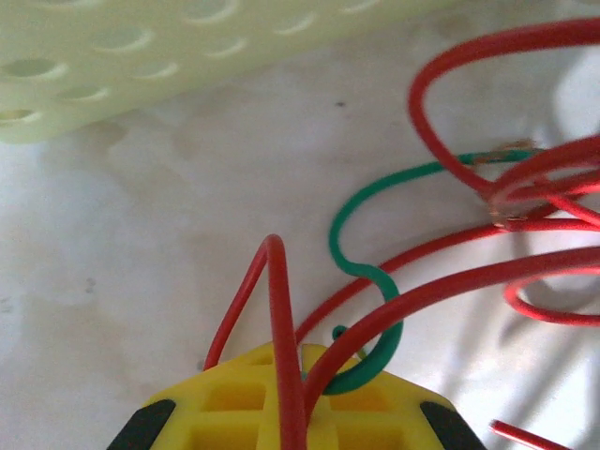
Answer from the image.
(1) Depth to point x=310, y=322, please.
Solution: 0.100 metres
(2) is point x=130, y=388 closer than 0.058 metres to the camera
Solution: no
